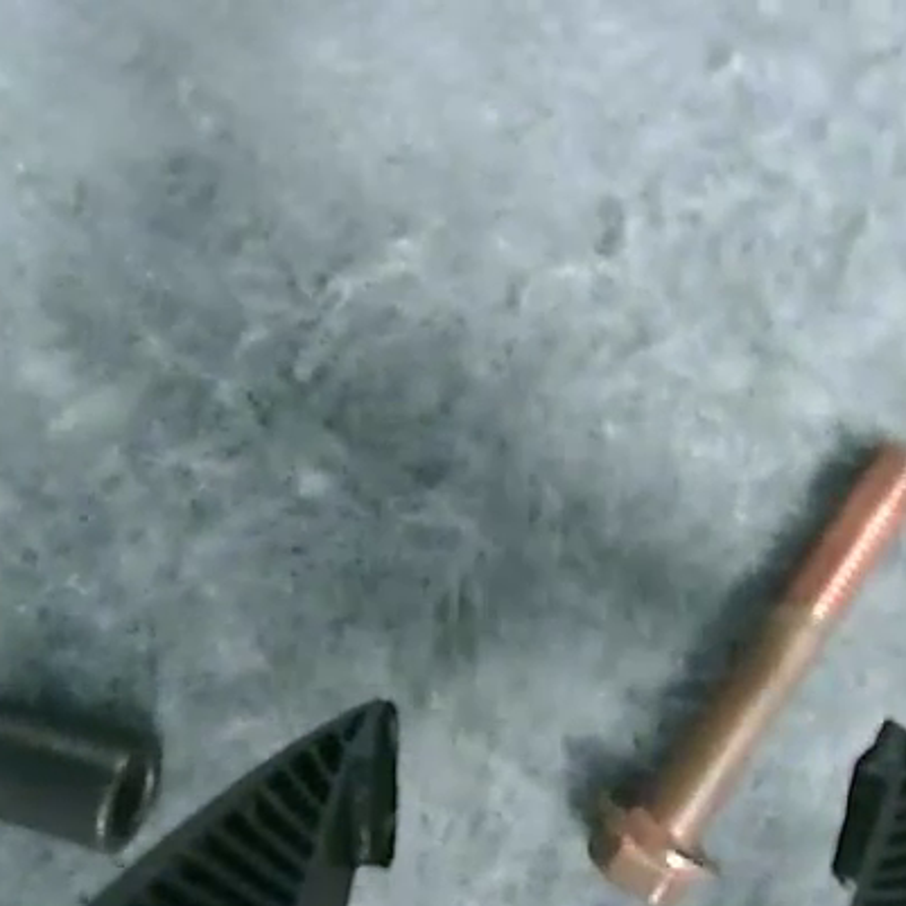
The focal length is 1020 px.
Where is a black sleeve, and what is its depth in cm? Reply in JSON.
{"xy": [39, 769], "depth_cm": 15.3}
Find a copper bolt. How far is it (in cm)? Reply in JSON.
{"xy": [753, 681], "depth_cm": 14.6}
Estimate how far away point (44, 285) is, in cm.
17.1
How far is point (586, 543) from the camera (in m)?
0.156
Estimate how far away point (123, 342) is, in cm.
16.9
